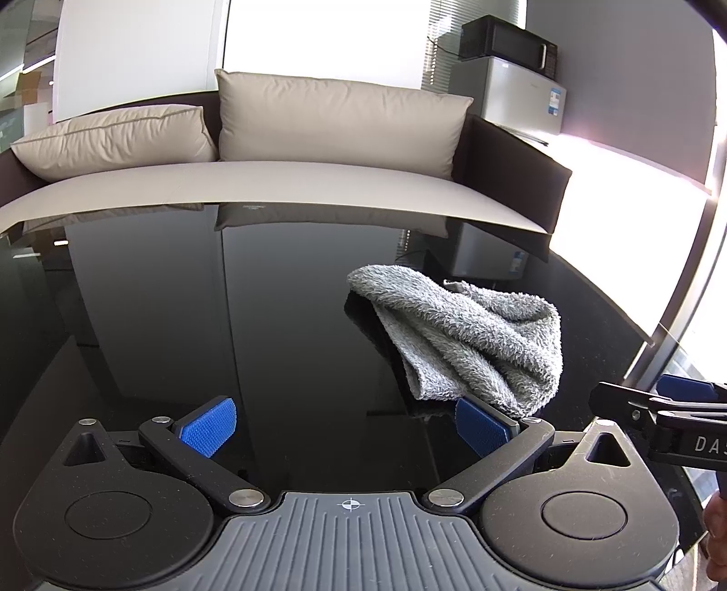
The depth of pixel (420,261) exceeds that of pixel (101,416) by 20.1 cm.
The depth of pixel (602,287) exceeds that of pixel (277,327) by 12.7 cm.
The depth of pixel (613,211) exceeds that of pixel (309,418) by 85.2 cm.
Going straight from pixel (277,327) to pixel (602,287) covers 43.1 cm.
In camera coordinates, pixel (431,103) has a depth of 112.6 cm.
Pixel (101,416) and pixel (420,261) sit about 33.0 cm from each other.
